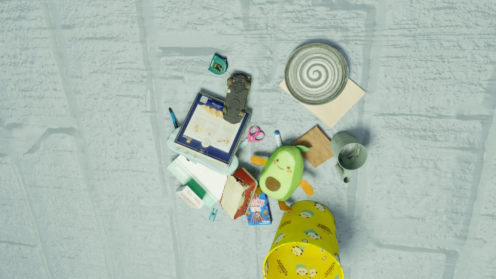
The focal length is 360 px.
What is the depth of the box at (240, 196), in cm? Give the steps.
Opposite edges: (246, 170), (228, 215)
Actual size ≈ 16.0 cm
Size in the image = sqrt((246 - 228)^2 + (215 - 170)^2) = 48 px
Depth = focal length * actual size / size in the image = 360 * 16.0 / 48 = 120.0 cm
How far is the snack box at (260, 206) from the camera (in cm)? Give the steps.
Opposite edges: (260, 191), (260, 225)
Actual size ≈ 11.7 cm
Size in the image = 225 - 191 = 34 px
Depth = focal length * actual size / size in the image = 360 * 11.7 / 34 = 123.9 cm
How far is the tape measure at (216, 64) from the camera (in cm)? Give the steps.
Opposite edges: (222, 56), (215, 74)
Actual size ≈ 5.7 cm
Size in the image = sqrt((222 - 215)^2 + (74 - 56)^2) = 19 px
Depth = focal length * actual size / size in the image = 360 * 5.7 / 19 = 108.0 cm
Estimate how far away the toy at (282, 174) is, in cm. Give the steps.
Opposite edges: (282, 146), (282, 210)
Actual size ≈ 20.1 cm
Size in the image = 210 - 146 = 64 px
Depth = focal length * actual size / size in the image = 360 * 20.1 / 64 = 113.1 cm
